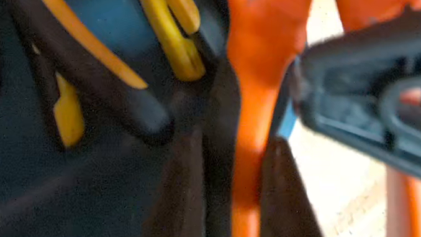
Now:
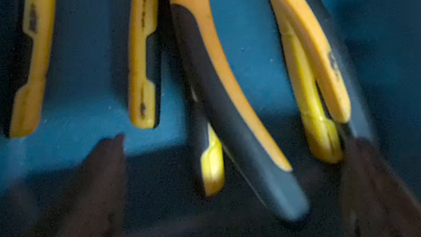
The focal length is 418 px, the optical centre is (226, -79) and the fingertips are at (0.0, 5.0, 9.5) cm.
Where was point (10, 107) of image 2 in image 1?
out of view
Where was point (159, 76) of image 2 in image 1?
out of view
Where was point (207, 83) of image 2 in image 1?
[42, 25]
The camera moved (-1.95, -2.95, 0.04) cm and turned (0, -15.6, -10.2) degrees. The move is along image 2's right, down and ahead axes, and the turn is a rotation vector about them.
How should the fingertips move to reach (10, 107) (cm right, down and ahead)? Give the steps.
Match in image 1: out of view, so can't triangulate
Depth by eye ≈ 14.8 cm
Right of the camera ≈ -7.7 cm
Down from the camera ≈ 6.2 cm
Offset = (right, down, depth) − fingertips = (-7.7, 6.2, 14.8) − (0.0, 5.0, 9.5) = (-7.7, 1.2, 5.3) cm
Would closing now pinch that exact spot? no
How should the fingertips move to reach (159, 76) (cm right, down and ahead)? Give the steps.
Match in image 1: out of view, so can't triangulate
Depth by eye ≈ 16.2 cm
Right of the camera ≈ -2.6 cm
Down from the camera ≈ 5.6 cm
Offset = (right, down, depth) − fingertips = (-2.6, 5.6, 16.2) − (0.0, 5.0, 9.5) = (-2.6, 0.6, 6.7) cm
Would closing now pinch that exact spot? no
